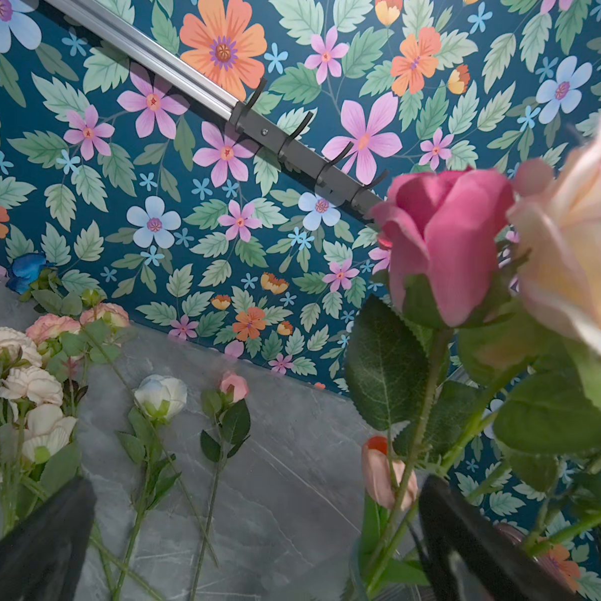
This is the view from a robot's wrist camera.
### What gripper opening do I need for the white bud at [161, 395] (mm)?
66 millimetres.

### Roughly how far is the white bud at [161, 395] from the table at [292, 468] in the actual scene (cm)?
26.2 centimetres.

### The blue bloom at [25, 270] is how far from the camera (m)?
0.499 metres.

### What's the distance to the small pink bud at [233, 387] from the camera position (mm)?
578 millimetres.

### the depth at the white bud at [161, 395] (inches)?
18.8 inches.

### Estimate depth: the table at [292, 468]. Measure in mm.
575 millimetres.

